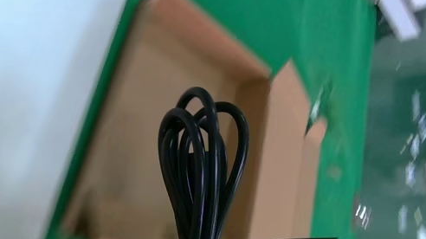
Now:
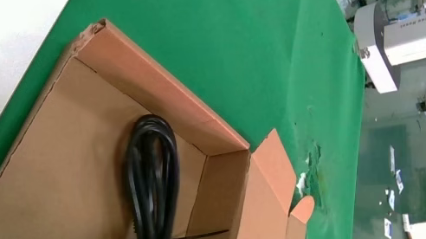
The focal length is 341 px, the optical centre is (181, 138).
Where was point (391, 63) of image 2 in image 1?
[415, 6]
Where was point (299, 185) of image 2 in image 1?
[313, 111]
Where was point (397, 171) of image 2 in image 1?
[422, 117]
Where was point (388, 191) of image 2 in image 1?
[411, 139]
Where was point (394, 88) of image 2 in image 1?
[417, 34]
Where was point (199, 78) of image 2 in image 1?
[229, 26]
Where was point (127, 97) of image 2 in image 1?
[179, 42]
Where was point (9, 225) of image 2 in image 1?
[117, 126]
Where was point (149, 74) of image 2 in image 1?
[196, 23]
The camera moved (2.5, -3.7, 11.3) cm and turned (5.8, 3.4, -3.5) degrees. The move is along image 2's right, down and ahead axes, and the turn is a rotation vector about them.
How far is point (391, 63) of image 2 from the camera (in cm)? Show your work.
Same point in image 1: (415, 6)
Lens distortion: small
With the camera's turn undone = (415, 6) rotated by (-5.8, -3.4, 3.5) degrees = (386, 61)
Disparity in x = 386 − 391 = -5 px, too small to triangulate
Depth by eye ≈ 263.4 cm
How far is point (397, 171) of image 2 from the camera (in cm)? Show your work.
Same point in image 1: (422, 117)
Lens distortion: small
With the camera's turn undone = (422, 117) rotated by (-5.8, -3.4, 3.5) degrees = (393, 165)
Disparity in y = 165 − 171 = -6 px, too small to triangulate
Depth by eye ≈ 341.2 cm
